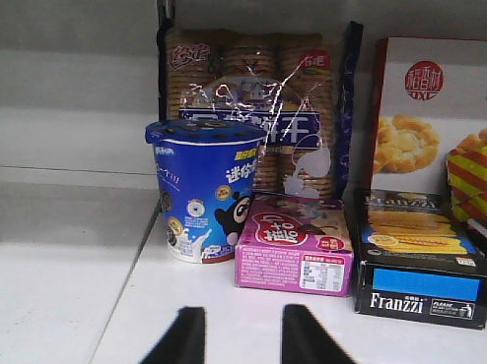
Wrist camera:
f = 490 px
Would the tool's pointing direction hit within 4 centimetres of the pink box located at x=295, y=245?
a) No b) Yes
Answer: a)
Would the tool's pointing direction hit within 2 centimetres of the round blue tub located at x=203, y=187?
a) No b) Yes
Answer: a)
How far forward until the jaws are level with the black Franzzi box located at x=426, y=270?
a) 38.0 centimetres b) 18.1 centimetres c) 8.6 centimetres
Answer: b)
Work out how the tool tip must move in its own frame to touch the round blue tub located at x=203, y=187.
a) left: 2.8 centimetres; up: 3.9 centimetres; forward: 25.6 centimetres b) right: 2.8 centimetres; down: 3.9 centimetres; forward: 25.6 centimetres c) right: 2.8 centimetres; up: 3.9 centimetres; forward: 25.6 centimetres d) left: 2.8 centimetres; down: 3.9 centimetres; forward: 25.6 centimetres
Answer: d)
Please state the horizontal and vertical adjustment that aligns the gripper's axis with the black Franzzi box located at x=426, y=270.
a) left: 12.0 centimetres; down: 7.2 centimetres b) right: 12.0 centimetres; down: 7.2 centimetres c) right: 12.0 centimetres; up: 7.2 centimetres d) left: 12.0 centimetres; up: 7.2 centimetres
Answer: b)
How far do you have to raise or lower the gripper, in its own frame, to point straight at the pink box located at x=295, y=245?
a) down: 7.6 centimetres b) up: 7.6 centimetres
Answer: a)
